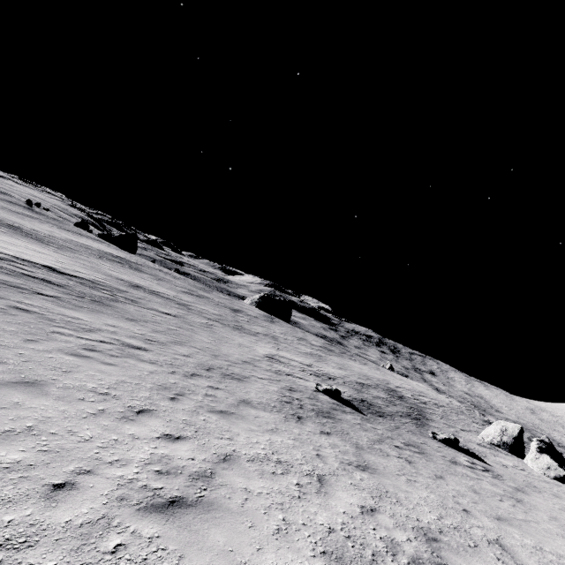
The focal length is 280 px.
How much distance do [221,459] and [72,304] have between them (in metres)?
11.5

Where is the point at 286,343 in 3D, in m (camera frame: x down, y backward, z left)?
(6.97, -32.09, -0.45)

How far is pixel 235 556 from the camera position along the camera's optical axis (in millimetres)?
3309

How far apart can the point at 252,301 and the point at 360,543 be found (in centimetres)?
7123

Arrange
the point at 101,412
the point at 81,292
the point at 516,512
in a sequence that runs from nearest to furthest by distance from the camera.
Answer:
the point at 101,412 < the point at 516,512 < the point at 81,292

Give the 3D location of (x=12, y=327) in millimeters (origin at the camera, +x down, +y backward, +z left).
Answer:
(1254, -7945, 7585)

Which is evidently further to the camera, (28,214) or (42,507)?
(28,214)

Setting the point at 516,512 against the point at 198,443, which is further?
the point at 516,512

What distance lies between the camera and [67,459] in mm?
3939

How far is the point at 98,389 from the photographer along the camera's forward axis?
634 cm

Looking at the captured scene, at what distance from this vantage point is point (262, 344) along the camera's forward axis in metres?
24.7

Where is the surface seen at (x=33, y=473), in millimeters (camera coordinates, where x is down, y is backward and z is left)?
(2352, -3477, 3069)

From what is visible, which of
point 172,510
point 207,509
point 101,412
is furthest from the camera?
point 101,412

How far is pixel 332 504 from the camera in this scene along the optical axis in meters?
5.26

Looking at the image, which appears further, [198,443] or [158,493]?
[198,443]

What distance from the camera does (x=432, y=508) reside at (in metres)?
6.83

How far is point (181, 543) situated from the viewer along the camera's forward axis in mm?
3229

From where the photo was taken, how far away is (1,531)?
2654 mm

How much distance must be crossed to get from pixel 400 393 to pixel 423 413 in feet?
21.0

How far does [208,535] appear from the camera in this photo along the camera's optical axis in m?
3.48

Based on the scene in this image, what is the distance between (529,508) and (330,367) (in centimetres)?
1878

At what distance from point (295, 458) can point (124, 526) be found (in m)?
4.32

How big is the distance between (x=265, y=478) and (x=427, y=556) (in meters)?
2.95
